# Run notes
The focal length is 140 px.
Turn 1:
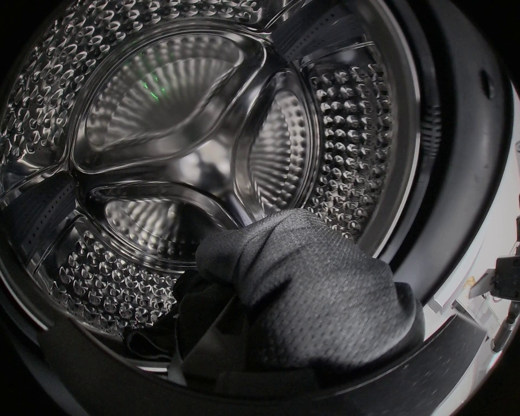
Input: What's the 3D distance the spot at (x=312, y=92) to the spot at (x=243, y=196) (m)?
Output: 0.261 m.
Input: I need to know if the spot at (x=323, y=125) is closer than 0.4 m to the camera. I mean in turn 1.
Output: Yep.
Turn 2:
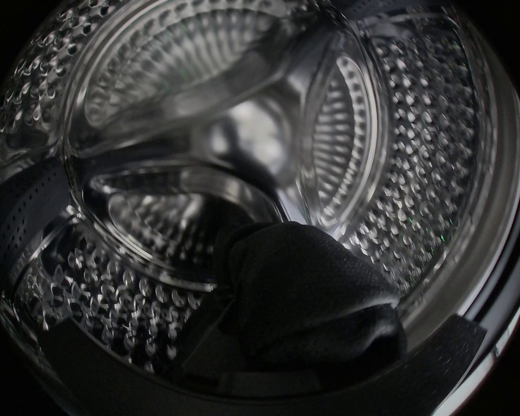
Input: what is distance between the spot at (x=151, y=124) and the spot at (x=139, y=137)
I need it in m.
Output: 0.021 m.
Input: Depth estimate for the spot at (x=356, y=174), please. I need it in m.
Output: 0.233 m.
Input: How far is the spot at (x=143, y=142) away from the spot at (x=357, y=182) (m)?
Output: 0.334 m.
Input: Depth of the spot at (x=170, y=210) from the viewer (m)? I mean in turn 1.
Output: 0.222 m.
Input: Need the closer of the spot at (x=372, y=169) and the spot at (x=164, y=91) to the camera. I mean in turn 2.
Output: The spot at (x=164, y=91).
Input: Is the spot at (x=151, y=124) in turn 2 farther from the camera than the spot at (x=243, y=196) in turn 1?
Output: Nope.
